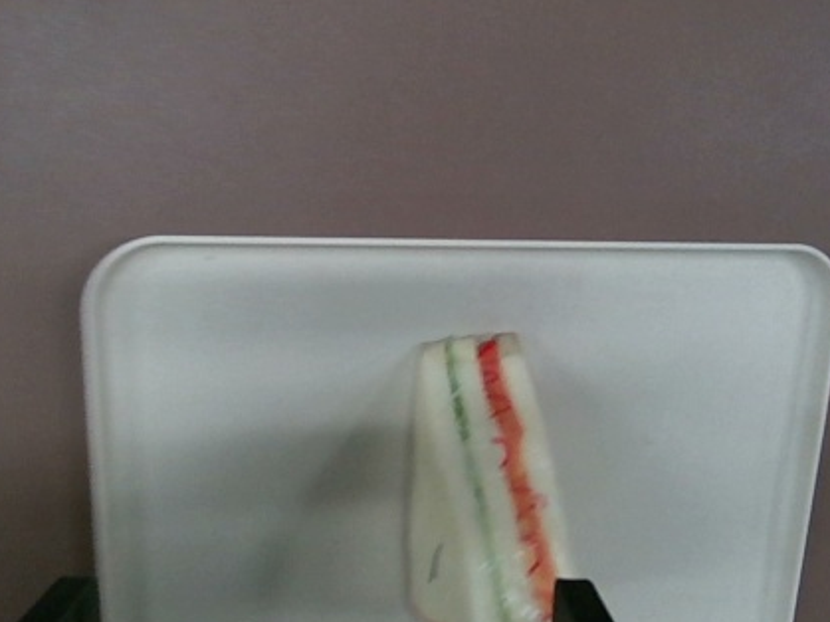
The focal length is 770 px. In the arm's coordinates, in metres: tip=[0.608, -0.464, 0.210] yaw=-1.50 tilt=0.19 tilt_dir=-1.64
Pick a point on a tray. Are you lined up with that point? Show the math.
Tray: at (250, 361)
Where the gripper would land: (277, 372)
Gap right in the picture: about -0.013 m
Gap up in the picture: about 0.006 m
Picture right, in the arm's axes = (cos(yaw), sin(yaw)) = (cos(-1.50), sin(-1.50)) = (0.071, -0.997)
Picture up, in the arm's axes = (-sin(yaw), cos(yaw)) = (0.997, 0.071)
Move = gap right * picture right + gap up * picture up = -0.013 * (0.071, -0.997) + 0.006 * (0.997, 0.071) = (0.005, 0.013) m
Target = tip + move = (0.608, -0.464) + (0.005, 0.013) = (0.613, -0.451) m
Distance to move = sqrt(0.005^2 + 0.013^2) = 0.014 m
Lined up (within 0.02 m)? 0.014 < 0.02, so yes
